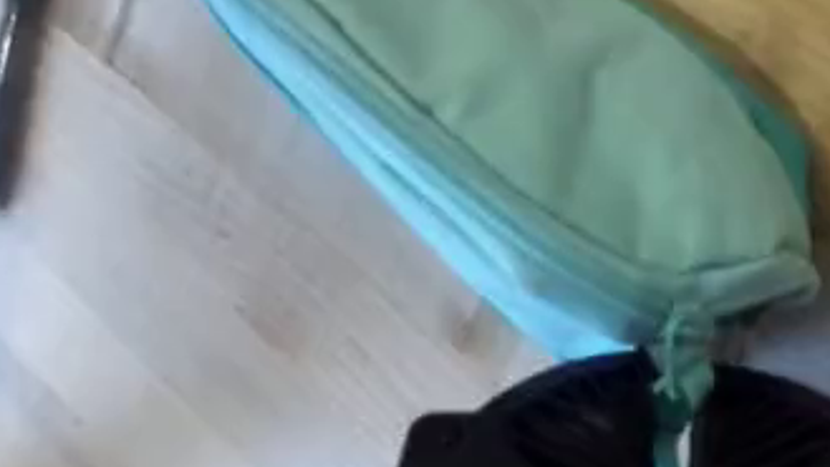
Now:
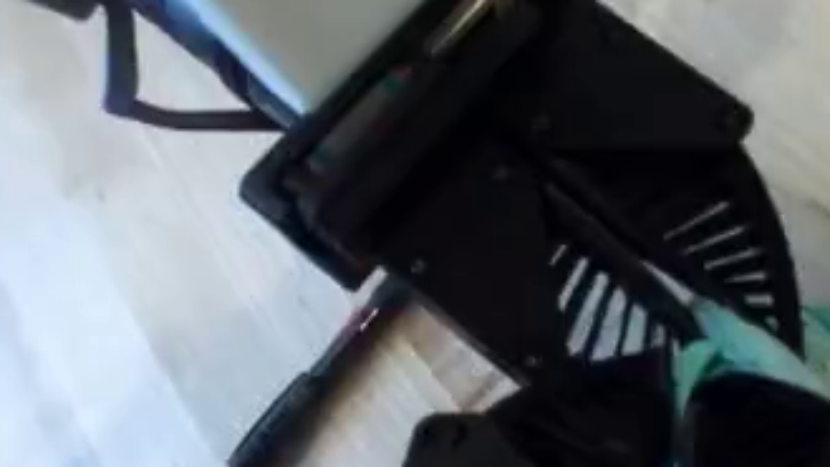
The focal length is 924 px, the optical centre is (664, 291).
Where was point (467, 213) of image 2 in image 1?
out of view
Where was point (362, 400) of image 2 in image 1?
[45, 97]
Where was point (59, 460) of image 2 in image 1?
out of view
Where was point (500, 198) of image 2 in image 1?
out of view
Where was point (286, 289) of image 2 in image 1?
out of view
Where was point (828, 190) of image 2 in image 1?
out of view
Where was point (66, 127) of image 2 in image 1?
out of view
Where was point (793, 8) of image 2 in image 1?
out of view
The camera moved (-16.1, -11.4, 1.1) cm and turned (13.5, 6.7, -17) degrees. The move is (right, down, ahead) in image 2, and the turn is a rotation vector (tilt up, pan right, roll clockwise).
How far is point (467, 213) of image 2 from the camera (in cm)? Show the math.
Match in image 1: out of view, so can't triangulate
Depth: about 21.5 cm
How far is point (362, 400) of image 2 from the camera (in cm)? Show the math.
Match in image 1: (45, 97)
Lens distortion: small
Without the rotation = (45, 97) rotated by (-13.5, -6.7, 17) degrees = (-32, 113)
Shift in x = -32 - 362 = -394 px
Pixels from centre = -32 - 664 = -696 px
Depth = (focal length * move right - pixels from centre * move ahead) / shift = (924 * (-16.1) - (-696) * 1.1) / (-394) = (-14876.4 - (-765.6)) / (-394) = -14110.8 / (-394) = 35.8 cm
